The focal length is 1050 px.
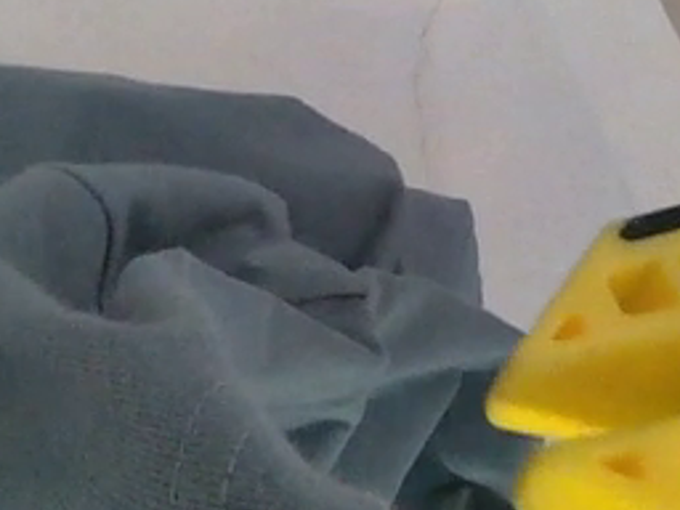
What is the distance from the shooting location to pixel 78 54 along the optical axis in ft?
1.268

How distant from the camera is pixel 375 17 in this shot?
50.8 cm

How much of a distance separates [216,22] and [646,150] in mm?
314

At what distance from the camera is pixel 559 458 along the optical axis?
158 mm

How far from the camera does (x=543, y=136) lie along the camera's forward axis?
0.568 metres

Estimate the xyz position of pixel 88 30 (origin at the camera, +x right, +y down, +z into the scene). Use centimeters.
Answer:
(-9.5, -8.5, 39.3)

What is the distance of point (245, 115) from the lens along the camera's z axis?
365 mm

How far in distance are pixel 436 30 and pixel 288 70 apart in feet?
0.371

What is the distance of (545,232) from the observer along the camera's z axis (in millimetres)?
542

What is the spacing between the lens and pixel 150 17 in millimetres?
414

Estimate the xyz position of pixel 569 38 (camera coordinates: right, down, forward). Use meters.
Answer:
(0.137, -0.130, 0.620)

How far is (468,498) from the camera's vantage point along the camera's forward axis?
34.3 centimetres

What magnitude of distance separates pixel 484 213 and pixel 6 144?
26.5 cm

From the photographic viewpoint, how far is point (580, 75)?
61.4 cm

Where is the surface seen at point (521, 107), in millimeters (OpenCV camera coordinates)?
(98, -80, 563)
